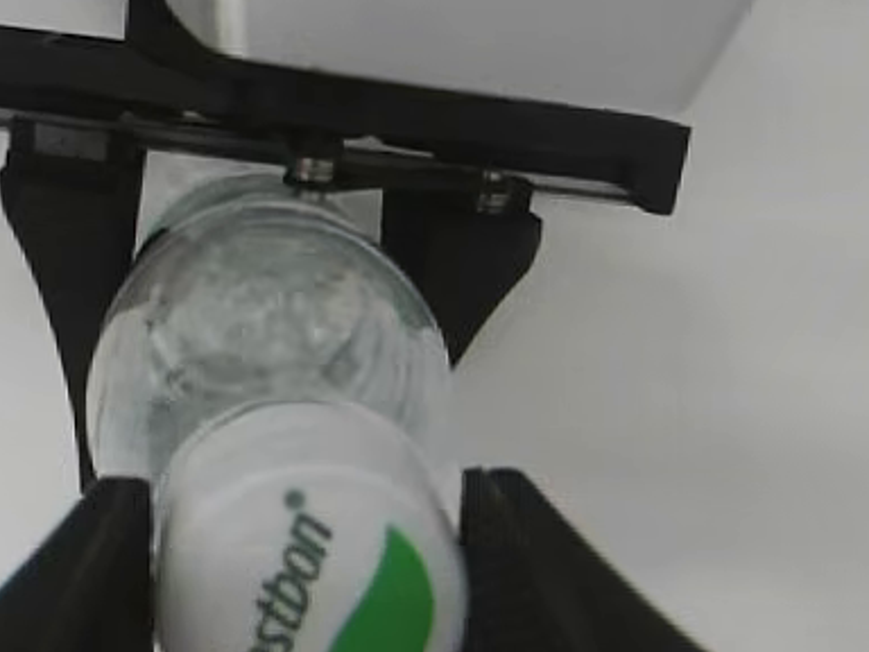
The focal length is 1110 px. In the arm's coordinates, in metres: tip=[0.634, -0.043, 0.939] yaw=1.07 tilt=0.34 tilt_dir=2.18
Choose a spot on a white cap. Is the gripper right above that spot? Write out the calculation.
White cap: pixel (311, 592)
Going straight down, the gripper lands at: (309, 556)
Error right in the image ≈ -0.005 m
Error up in the image ≈ 0.004 m
Image right, in the arm's axes = (cos(yaw), sin(yaw)) = (cos(1.07), sin(1.07)) = (0.480, 0.877)
Image up, in the arm's axes = (-sin(yaw), cos(yaw)) = (-0.877, 0.480)
Move = error right × image right + error up × image up = -0.005 × (0.480, 0.877) + 0.004 × (-0.877, 0.480) = (-0.006, -0.002) m
New position = tip + move = (0.634, -0.043) + (-0.006, -0.002) = (0.628, -0.045) m
Length of the move = √((-0.006)² + (-0.002)²) = 0.006 m
Lined up (within 0.02 m)? 0.006 < 0.02, so yes
